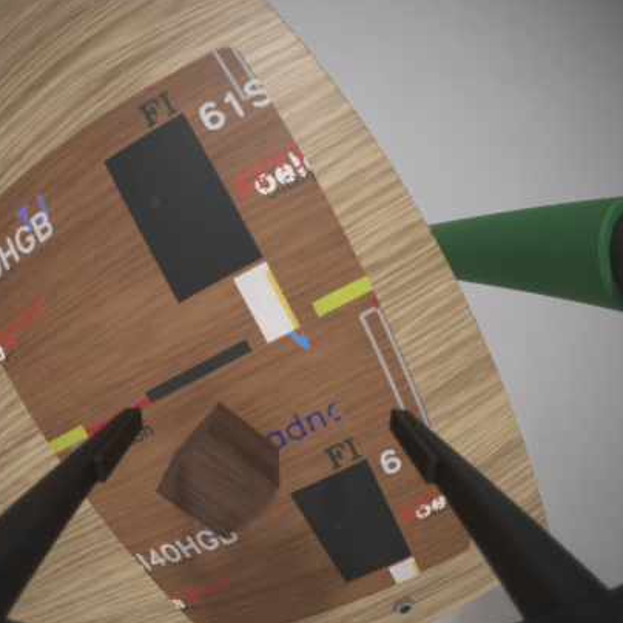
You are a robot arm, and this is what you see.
What is the separation between the fingertips and the nut? Give it in cm. Round it. Digits only.
Answer: 28
If the end effector wanted to touch the block, how should it shift along each of its own axes? Give it in cm. Round it.
Answer: 2 left; 6 down; 8 forward
Operator question: is pixel (8, 264) to the gripper's left in this view? (yes/no)
Answer: yes
As seen by the hand camera, should the hand move up or down to line up on pixel (8, 264)?
Answer: up
whats the distance to pixel (281, 423) from the gripper fingers
Give it in cm. Round it. Digits only.
Answer: 14
What is the distance between the camera and pixel (8, 264)? Give it in cm. Round it. Digits only.
Answer: 24
